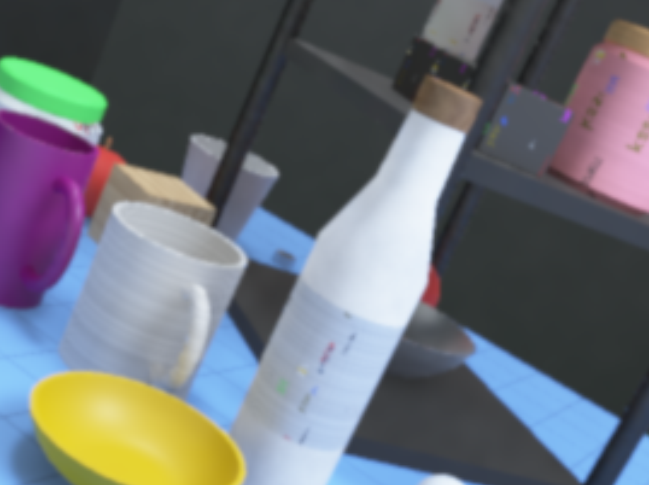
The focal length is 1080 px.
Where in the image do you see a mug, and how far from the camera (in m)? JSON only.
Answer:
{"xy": [153, 297], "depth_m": 0.586}

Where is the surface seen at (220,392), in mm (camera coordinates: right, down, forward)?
(-65, 94, 672)

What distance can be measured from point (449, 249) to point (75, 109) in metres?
0.408

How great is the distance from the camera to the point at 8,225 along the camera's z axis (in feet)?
2.074

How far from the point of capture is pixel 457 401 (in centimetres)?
81.2

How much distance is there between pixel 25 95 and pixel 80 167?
0.282 feet

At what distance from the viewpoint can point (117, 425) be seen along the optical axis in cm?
54.8

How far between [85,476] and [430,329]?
1.469ft

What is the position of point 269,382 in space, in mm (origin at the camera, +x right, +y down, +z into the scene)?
(-29, 72, 551)

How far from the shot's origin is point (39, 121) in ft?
2.225

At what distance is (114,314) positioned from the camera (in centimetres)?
59.2

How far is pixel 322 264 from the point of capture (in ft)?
1.762

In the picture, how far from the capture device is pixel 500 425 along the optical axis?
803 mm

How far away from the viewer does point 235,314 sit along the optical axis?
31.59 inches
